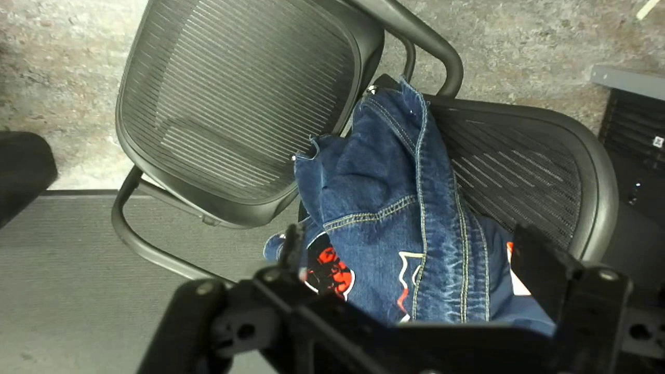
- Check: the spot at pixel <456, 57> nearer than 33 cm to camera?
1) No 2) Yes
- 1
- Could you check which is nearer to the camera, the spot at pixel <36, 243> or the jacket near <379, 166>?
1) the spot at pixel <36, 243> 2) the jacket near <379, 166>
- 2
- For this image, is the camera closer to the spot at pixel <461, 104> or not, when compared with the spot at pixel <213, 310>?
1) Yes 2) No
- 2
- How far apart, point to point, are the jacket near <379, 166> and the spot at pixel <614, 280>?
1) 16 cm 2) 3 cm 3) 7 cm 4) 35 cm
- 4
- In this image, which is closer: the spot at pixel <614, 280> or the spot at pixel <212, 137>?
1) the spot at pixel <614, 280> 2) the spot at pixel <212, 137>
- 1
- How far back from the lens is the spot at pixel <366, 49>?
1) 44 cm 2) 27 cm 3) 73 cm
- 3
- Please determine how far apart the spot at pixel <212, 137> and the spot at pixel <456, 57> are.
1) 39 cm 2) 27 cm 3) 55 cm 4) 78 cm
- 3
